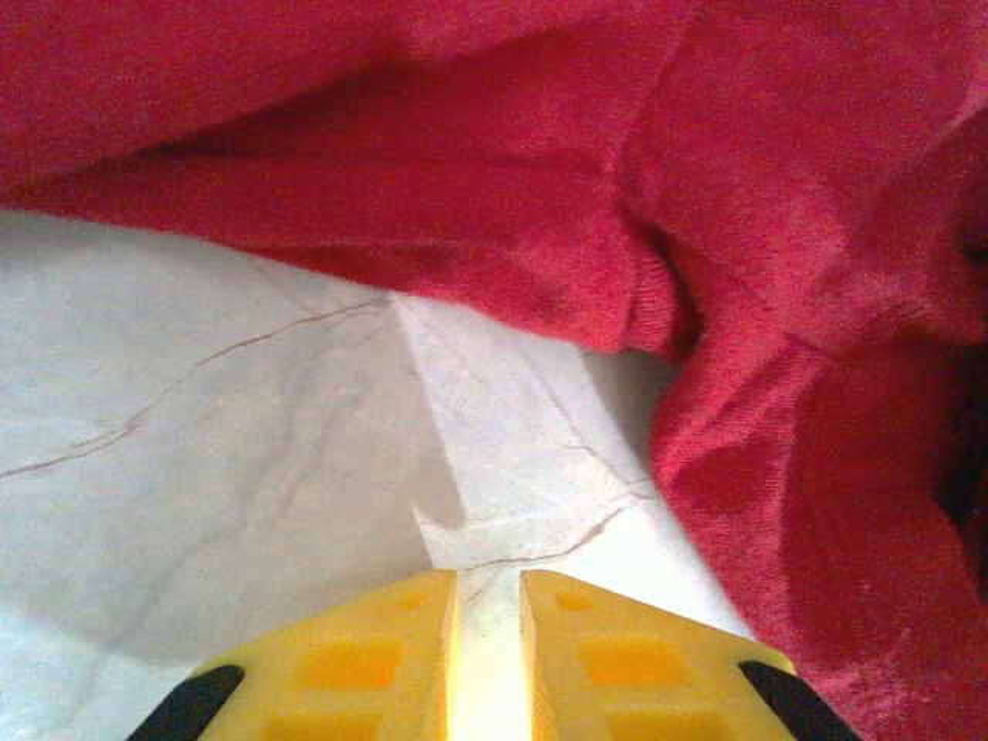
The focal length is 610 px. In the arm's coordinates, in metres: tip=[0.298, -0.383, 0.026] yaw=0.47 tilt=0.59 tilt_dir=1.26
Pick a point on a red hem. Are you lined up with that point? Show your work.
Red hem: pixel (653, 304)
Where the gripper would land: (480, 593)
Gap right in the image ≈ 0.022 m
Gap up in the image ≈ 0.045 m
Image right, in the arm's axes = (cos(yaw), sin(yaw)) = (cos(0.47), sin(0.47)) = (0.892, 0.453)
Image up, in the arm's axes = (-sin(yaw), cos(yaw)) = (-0.453, 0.892)
Move = gap right × image right + gap up × image up = 0.022 × (0.892, 0.453) + 0.045 × (-0.453, 0.892) = (-0.001, 0.050) m
New position = tip + move = (0.298, -0.383) + (-0.001, 0.050) = (0.297, -0.333) m
Length of the move = √((-0.001)² + 0.050²) = 0.050 m
Lined up (within 0.02 m)? 0.050 ≥ 0.02, so no
